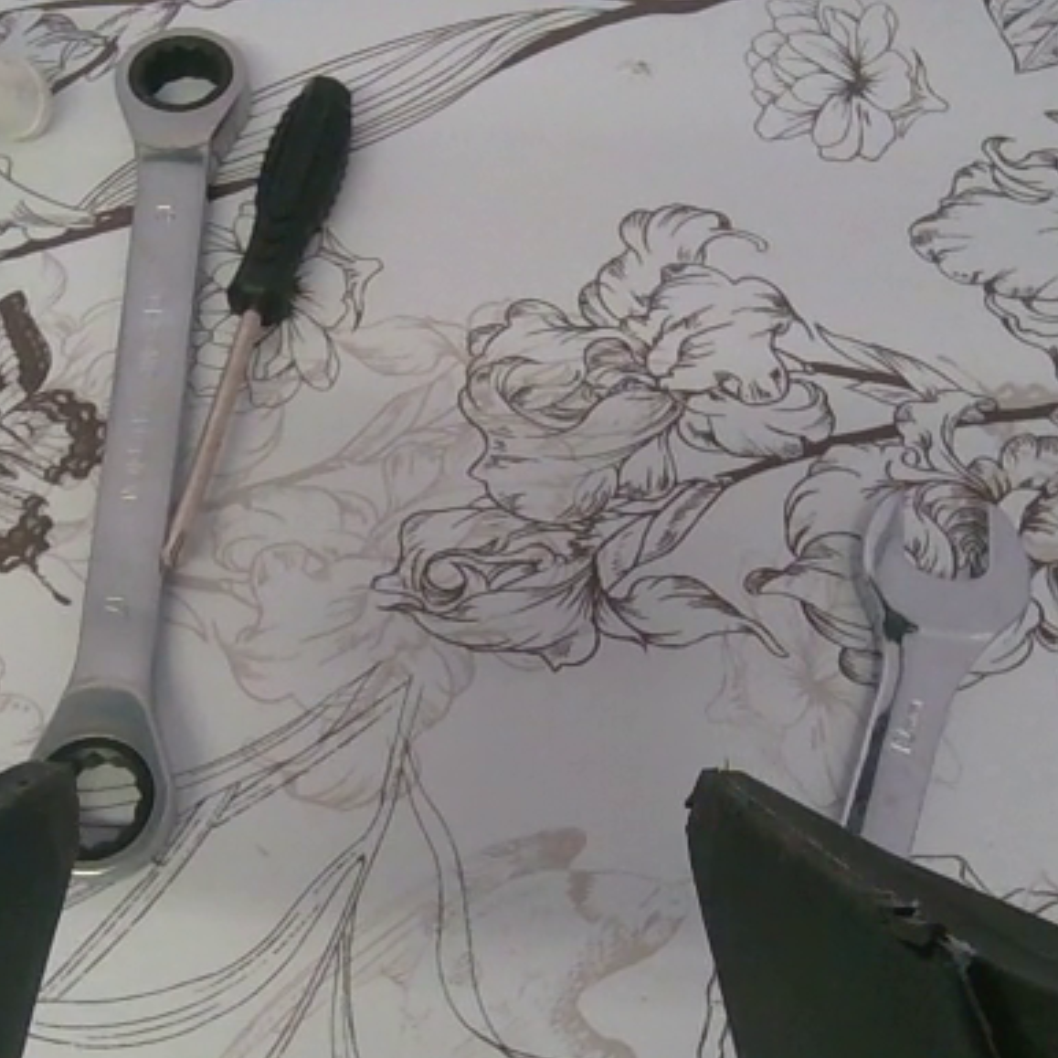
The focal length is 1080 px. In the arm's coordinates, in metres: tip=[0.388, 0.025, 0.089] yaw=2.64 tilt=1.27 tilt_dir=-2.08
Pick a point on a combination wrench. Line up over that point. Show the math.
Combination wrench: pixel (911, 711)
Where the gripper would land: (367, 898)
Error right in the picture ≈ 0.118 m
Error up in the picture ≈ 0.039 m
Picture right, in the arm's axes = (cos(yaw), sin(yaw)) = (cos(2.64), sin(2.64)) = (-0.877, 0.481)
Picture up, in the arm's axes = (-sin(yaw), cos(yaw)) = (-0.481, -0.877)
Move = error right × picture right + error up × picture up = 0.118 × (-0.877, 0.481) + 0.039 × (-0.481, -0.877) = (-0.122, 0.023) m
New position = tip + move = (0.388, 0.025) + (-0.122, 0.023) = (0.266, 0.048) m
Length of the move = √((-0.122)² + 0.023²) = 0.124 m
Lined up to begin with (within 0.02 m)? 0.124 ≥ 0.02, so no
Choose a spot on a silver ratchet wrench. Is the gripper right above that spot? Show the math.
Silver ratchet wrench: pixel (130, 439)
Where the gripper would land: (367, 898)
Error right in the picture ≈ -0.057 m
Error up in the picture ≈ 0.104 m
Picture right, in the arm's axes = (cos(yaw), sin(yaw)) = (cos(2.64), sin(2.64)) = (-0.877, 0.481)
Picture up, in the arm's axes = (-sin(yaw), cos(yaw)) = (-0.481, -0.877)
Move = error right × picture right + error up × picture up = -0.057 × (-0.877, 0.481) + 0.104 × (-0.481, -0.877) = (0.000, -0.119) m
New position = tip + move = (0.388, 0.025) + (0.000, -0.119) = (0.388, -0.094) m
Length of the move = √(0.000² + (-0.119)²) = 0.119 m
Lined up (within 0.02 m)? 0.119 ≥ 0.02, so no
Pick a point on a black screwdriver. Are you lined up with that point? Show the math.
Black screwdriver: pixel (267, 259)
Where the gripper would land: (367, 898)
Error right in the picture ≈ -0.026 m
Error up in the picture ≈ 0.152 m
Picture right, in the arm's axes = (cos(yaw), sin(yaw)) = (cos(2.64), sin(2.64)) = (-0.877, 0.481)
Picture up, in the arm's axes = (-sin(yaw), cos(yaw)) = (-0.481, -0.877)
Move = error right × picture right + error up × picture up = -0.026 × (-0.877, 0.481) + 0.152 × (-0.481, -0.877) = (-0.050, -0.146) m
New position = tip + move = (0.388, 0.025) + (-0.050, -0.146) = (0.338, -0.121) m
Length of the move = √((-0.050)² + (-0.146)²) = 0.154 m
Lined up (within 0.02 m)? 0.154 ≥ 0.02, so no
